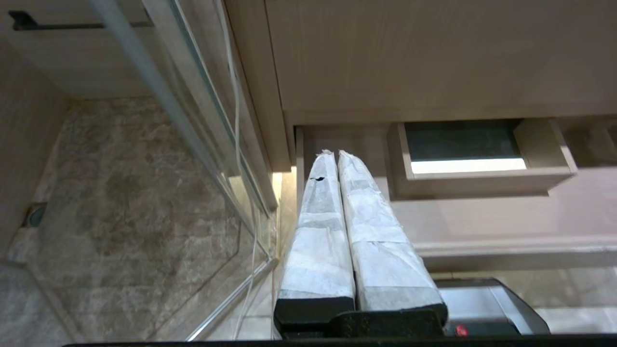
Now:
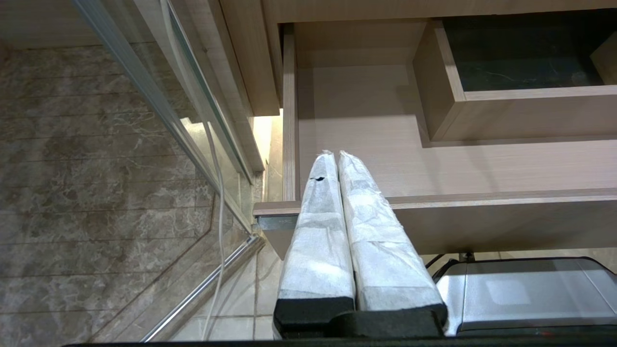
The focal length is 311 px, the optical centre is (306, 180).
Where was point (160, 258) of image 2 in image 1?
[201, 273]
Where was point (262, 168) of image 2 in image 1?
[276, 205]
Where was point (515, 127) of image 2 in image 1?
[454, 189]
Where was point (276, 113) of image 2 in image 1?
[289, 169]
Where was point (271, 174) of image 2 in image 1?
[282, 208]
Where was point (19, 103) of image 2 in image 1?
[82, 148]
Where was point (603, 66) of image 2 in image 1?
[520, 141]
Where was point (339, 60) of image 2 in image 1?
[334, 134]
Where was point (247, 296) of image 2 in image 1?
[266, 302]
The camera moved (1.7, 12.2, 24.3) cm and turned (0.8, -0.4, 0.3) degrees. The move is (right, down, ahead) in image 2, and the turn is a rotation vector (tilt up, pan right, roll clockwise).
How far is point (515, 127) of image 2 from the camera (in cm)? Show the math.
Same point in image 1: (454, 189)
Lens distortion: small
With the camera's turn undone = (454, 189) rotated by (-0.8, 0.4, -0.3) degrees = (457, 193)
Shift in y = 193 − 127 = 66 px
Pixels from centre = 193 − 180 = 13 px
Depth = (focal length × move down − pixels from centre × move ahead) / shift = (311 × 12.2 − 13 × 24.3) / 66 = (3794.2 − 315.9) / 66 = 3478.3 / 66 = 52.7 cm
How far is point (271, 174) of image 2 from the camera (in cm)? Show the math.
Same point in image 1: (282, 208)
Lens distortion: small
With the camera's turn undone = (282, 208) rotated by (-0.8, 0.4, -0.3) degrees = (284, 212)
Shift in y = 212 − 174 = 38 px
Pixels from centre = 212 − 180 = 32 px
Depth = (focal length × move down − pixels from centre × move ahead) / shift = (311 × 12.2 − 32 × 24.3) / 38 = (3794.2 − 777.6) / 38 = 3016.6 / 38 = 79.4 cm
